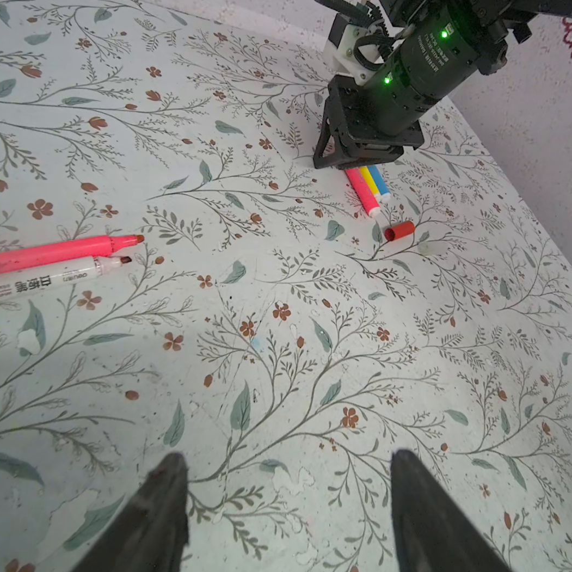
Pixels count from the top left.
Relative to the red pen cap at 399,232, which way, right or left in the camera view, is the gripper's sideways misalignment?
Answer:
left
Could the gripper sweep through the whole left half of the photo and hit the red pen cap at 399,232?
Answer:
no
